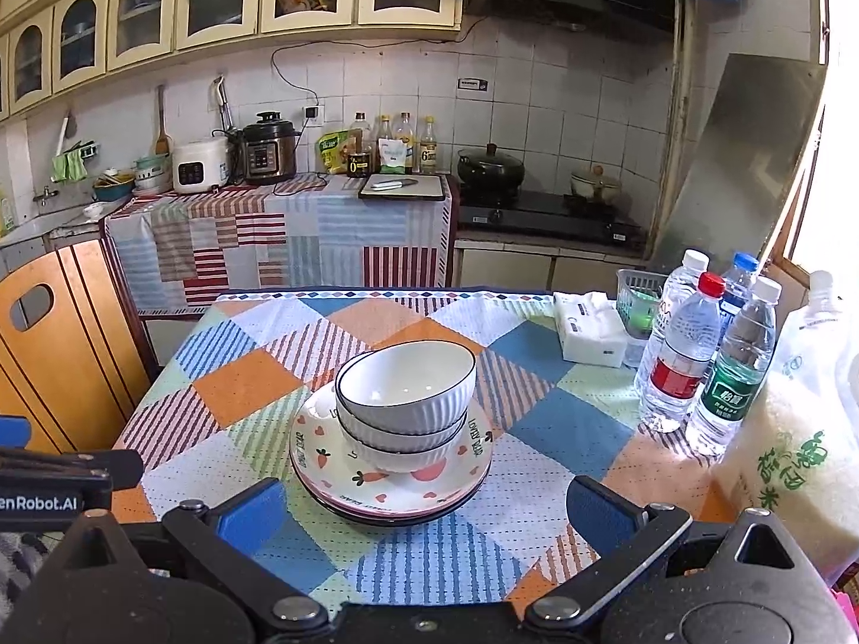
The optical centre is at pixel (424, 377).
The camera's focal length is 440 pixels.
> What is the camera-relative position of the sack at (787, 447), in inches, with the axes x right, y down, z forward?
(13.1, 2.3, 11.9)
